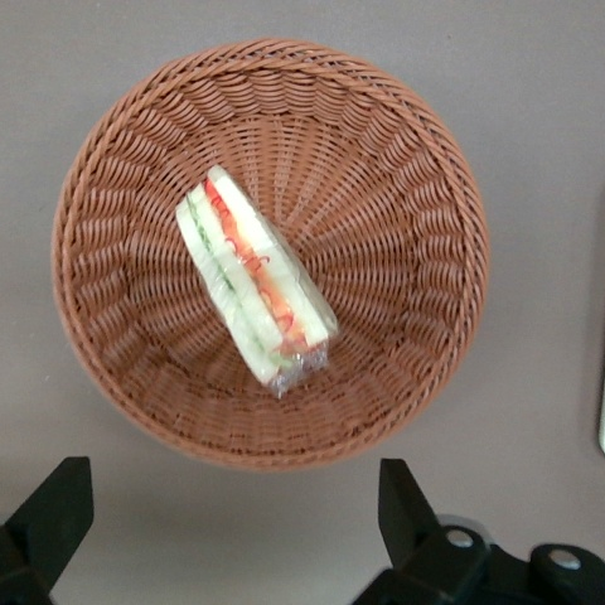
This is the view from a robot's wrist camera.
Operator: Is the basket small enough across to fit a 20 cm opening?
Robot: No.
